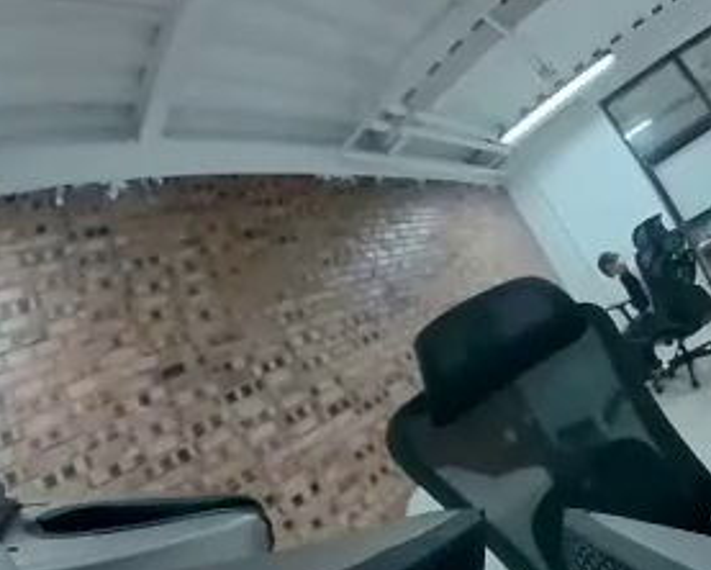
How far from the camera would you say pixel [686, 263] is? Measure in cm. about 224.2 cm
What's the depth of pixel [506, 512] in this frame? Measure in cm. about 68.0 cm
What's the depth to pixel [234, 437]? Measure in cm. about 193.9 cm
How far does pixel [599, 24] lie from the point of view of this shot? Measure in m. about 3.335 m
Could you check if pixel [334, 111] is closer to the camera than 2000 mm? no
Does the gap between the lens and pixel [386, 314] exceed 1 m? yes
